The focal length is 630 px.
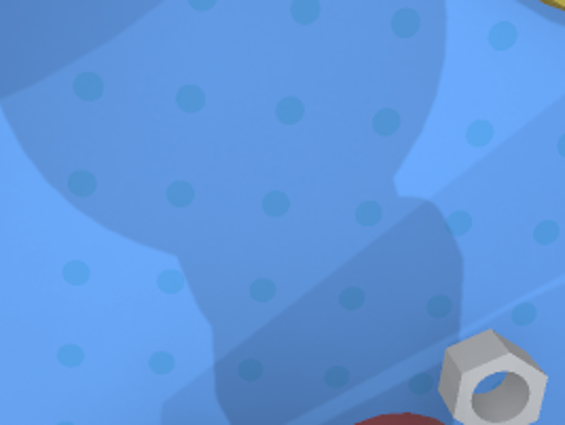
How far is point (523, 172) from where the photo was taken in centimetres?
9.1

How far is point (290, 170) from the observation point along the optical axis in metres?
0.087

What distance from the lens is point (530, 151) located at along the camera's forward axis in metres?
0.090

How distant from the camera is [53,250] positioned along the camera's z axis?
8.7 cm

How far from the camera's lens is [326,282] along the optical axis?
9.4 centimetres

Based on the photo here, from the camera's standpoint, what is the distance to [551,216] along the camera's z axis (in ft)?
0.310

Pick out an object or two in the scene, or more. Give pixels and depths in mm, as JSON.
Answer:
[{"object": "nut", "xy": [500, 400], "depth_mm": 101}]

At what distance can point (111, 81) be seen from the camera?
3.15 inches

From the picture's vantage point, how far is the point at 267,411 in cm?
10.1
